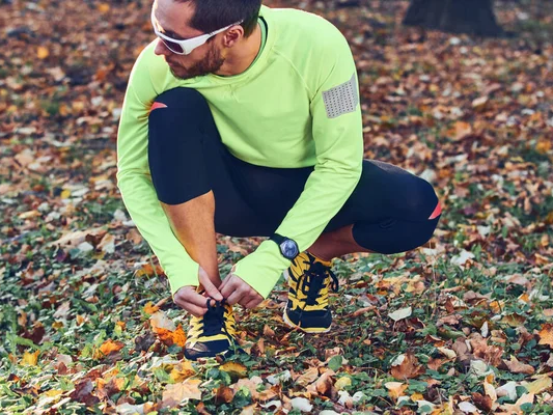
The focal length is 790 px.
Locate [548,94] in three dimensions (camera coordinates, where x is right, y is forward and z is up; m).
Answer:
(2.43, 7.07, 1.01)

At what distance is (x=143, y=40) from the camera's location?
818 centimetres

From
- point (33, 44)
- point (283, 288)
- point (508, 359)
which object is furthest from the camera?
point (33, 44)

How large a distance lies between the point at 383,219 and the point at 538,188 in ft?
8.38

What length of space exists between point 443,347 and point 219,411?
0.95 m

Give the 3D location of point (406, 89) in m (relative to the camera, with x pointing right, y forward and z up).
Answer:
(1.18, 7.20, 1.08)

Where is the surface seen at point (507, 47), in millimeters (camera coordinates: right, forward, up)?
(2531, 8631, 1753)

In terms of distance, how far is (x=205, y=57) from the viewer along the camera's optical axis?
2639mm

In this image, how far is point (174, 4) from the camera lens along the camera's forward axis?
2.53 metres

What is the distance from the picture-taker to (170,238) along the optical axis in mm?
2811

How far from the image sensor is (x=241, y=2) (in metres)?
2.57

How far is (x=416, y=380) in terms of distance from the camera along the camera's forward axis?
279cm

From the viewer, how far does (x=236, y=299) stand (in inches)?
105

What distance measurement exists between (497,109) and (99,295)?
4.18m

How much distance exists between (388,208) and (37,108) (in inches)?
176

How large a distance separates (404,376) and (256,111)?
3.53 ft

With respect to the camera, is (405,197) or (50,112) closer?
(405,197)

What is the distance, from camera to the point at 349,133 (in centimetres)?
275

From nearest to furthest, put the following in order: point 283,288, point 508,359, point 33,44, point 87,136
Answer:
point 508,359 < point 283,288 < point 87,136 < point 33,44

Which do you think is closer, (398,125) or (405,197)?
(405,197)

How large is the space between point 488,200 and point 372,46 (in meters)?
3.82

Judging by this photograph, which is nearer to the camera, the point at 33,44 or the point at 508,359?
the point at 508,359

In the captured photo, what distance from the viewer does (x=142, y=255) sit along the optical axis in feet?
13.3
